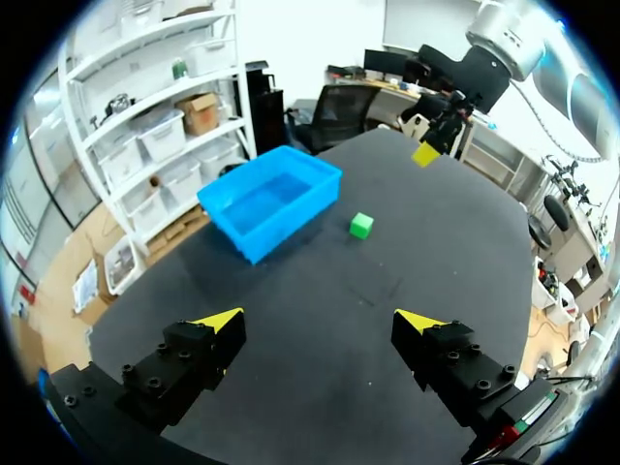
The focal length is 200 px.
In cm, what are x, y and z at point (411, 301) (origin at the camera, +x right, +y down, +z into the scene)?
(14.3, 10.0, 28.2)

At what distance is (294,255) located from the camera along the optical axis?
332mm

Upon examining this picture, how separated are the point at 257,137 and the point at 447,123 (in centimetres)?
165.8

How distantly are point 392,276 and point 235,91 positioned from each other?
72.47 inches

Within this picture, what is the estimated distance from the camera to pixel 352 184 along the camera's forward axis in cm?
45.9

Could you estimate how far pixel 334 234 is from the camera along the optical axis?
1.186ft

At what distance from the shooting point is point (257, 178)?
41.8cm

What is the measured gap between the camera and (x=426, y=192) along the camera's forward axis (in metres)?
0.460

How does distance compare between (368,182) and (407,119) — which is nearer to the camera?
(368,182)

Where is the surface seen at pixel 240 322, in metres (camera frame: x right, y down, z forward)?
(-0.045, 0.049, 0.104)

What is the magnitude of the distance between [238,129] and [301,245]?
1495 mm

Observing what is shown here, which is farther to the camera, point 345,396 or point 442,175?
point 442,175

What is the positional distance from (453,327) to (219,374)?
10.8 cm

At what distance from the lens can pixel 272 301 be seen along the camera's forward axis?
280mm

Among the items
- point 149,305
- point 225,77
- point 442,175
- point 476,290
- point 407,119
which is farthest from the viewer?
point 407,119

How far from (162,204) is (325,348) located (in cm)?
139.7

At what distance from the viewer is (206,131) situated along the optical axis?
3.490ft

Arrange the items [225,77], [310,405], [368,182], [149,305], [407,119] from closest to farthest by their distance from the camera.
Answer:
1. [310,405]
2. [149,305]
3. [368,182]
4. [225,77]
5. [407,119]

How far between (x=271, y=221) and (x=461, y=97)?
0.290 m

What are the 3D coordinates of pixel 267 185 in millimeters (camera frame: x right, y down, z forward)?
(-115, -116, 441)

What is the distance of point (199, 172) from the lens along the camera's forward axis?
119.7 cm

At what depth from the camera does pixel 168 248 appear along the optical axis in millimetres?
1202
